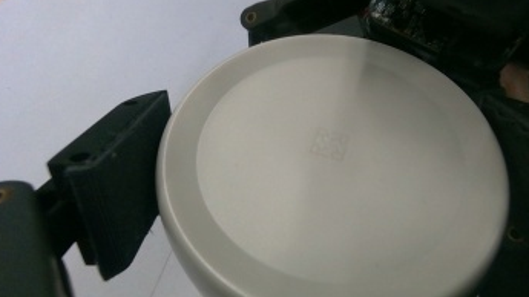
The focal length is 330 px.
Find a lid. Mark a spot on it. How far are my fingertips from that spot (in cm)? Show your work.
Where the fingertips would meet: pixel (316, 125), depth ≈ 10.8 cm
Lid: pixel (331, 181), depth ≈ 7.3 cm
Ahead = object depth - fingertip depth = 7.3 - 10.8 = -3.5 cm
Right of the fingertips ≈ 0.2 cm
Down from the fingertips ≈ 1.4 cm
Straight-line distance = sqrt(ahead^2 + right^2 + down^2) = sqrt((-3.5)^2 + 0.2^2 + 1.4^2) = 3.8 cm
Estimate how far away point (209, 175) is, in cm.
7.3
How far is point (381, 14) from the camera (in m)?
0.108
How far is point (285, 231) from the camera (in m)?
0.066
